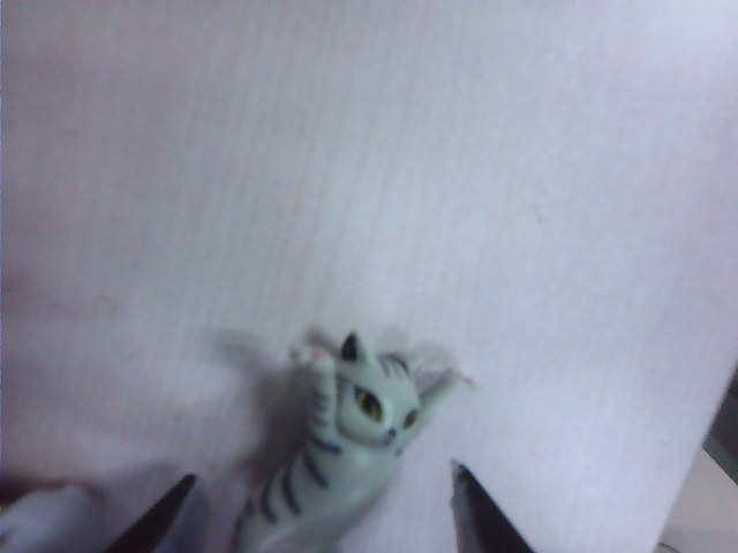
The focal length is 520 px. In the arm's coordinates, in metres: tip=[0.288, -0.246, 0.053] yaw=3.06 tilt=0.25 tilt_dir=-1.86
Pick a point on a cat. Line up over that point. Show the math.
Cat: pixel (345, 445)
Going straight down, the gripper lands at: (328, 481)
Gap right in the picture ≈ 0.003 m
Gap up in the picture ≈ 0.007 m
Picture right, in the arm's axes = (cos(yaw), sin(yaw)) = (cos(3.06), sin(3.06)) = (-0.997, 0.082)
Picture up, in the arm's axes = (-sin(yaw), cos(yaw)) = (-0.082, -0.997)
Move = gap right × picture right + gap up × picture up = 0.003 × (-0.997, 0.082) + 0.007 × (-0.082, -0.997) = (-0.004, -0.007) m
Target = tip + move = (0.288, -0.246) + (-0.004, -0.007) = (0.284, -0.253) m
Length of the move = √((-0.004)² + (-0.007)²) = 0.008 m
Lined up already (within 0.02 m)? 0.008 < 0.02, so yes
